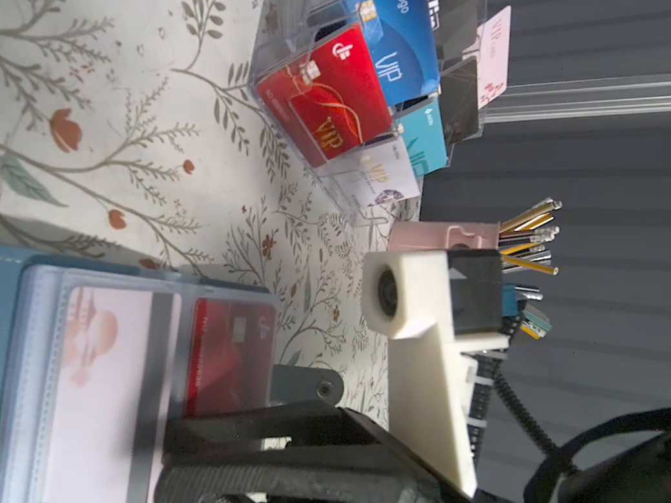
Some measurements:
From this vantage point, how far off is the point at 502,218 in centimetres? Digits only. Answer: 74.3
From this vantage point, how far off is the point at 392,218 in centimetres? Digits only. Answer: 54.2
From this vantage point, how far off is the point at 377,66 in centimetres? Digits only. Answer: 25.7
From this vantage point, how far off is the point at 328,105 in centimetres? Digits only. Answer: 24.8
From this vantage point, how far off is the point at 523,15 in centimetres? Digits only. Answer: 59.2
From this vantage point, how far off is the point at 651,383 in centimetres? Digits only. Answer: 64.4
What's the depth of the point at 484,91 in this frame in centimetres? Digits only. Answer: 36.4
